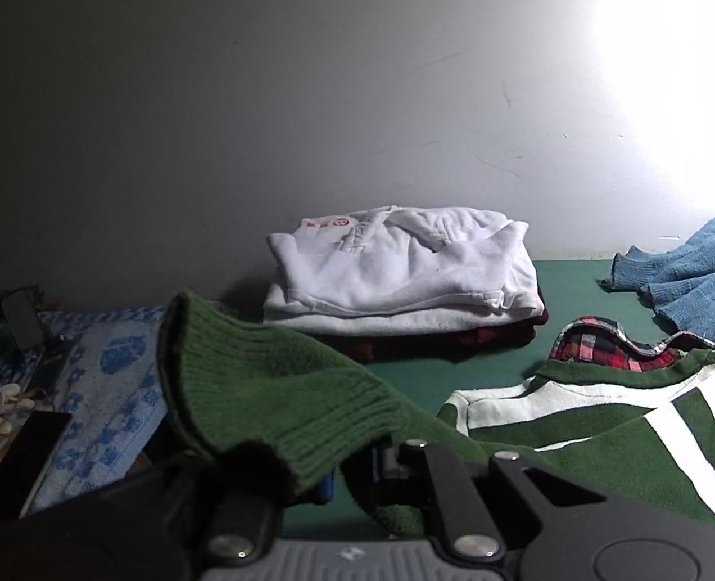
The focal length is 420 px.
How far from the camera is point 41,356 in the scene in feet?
1.588

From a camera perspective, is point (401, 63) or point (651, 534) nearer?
point (651, 534)

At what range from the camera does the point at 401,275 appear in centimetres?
39.9

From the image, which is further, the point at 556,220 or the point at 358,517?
the point at 556,220

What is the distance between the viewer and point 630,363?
0.324m

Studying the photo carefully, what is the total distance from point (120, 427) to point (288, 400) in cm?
37.2

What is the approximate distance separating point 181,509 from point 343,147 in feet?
1.657

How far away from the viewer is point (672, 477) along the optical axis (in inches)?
8.37

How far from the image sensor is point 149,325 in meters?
0.531

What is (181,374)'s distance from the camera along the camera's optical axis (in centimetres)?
7.2

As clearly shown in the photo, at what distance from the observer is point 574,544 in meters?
0.052

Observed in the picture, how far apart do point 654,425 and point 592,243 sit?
343 millimetres

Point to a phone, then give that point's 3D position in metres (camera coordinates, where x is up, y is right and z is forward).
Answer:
(22, 465), at (-0.177, -0.358, 0.308)

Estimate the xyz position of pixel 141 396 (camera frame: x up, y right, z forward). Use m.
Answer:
(-0.113, -0.237, 0.404)

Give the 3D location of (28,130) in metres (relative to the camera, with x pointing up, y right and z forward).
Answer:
(0.296, -0.574, 0.524)

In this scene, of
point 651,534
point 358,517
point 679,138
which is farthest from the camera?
point 679,138

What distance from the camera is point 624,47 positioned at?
39.2 centimetres

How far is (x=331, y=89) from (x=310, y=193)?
14.4cm
